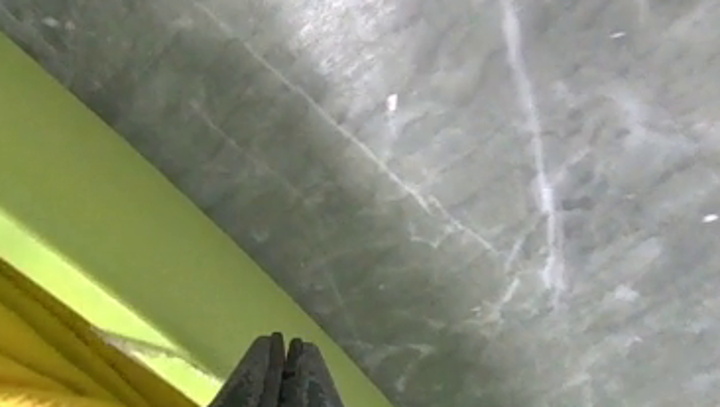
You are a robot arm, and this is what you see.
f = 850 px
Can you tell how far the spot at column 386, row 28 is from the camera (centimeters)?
20.3 cm.
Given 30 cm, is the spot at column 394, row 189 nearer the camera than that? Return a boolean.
True
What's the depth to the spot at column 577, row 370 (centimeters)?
28.2 cm.
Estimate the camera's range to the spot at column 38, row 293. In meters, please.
0.162 m.
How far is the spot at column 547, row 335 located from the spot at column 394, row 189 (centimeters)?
7.8 cm.
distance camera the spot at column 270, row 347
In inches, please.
5.3 in.
